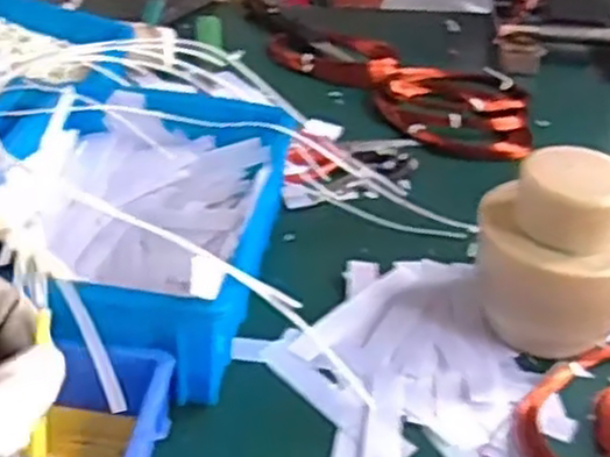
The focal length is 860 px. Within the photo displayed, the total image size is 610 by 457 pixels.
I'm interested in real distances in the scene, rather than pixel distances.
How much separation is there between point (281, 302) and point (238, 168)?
18.7 cm

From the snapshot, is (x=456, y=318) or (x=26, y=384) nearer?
(x=26, y=384)

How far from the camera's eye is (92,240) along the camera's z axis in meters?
0.63

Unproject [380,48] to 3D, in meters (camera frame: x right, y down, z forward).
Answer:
(0.088, -0.211, 1.012)

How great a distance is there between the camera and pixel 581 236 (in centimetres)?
53.5

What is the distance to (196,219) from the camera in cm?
59.0

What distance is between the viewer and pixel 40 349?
310mm

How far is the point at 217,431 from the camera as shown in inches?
20.46

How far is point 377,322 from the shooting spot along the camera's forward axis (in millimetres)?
607

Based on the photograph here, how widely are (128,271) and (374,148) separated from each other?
13.06 inches

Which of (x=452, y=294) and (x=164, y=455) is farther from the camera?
(x=452, y=294)

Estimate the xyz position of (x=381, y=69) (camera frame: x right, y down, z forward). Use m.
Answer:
(0.088, -0.184, 0.995)

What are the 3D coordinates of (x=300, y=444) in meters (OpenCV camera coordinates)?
(-0.002, 0.130, 0.518)

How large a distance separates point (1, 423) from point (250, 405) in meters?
0.27

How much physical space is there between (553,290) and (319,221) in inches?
9.48

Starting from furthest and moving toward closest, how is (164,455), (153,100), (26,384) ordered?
(153,100)
(164,455)
(26,384)

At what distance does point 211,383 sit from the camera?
52.8 cm

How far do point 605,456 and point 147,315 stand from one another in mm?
288

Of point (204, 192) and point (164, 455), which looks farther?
point (204, 192)

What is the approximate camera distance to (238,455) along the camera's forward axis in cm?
50.6

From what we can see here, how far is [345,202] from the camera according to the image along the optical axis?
752 millimetres

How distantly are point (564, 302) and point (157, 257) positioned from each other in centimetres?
26.6

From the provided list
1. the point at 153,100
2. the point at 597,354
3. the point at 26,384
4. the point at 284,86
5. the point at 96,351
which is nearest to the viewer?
the point at 26,384
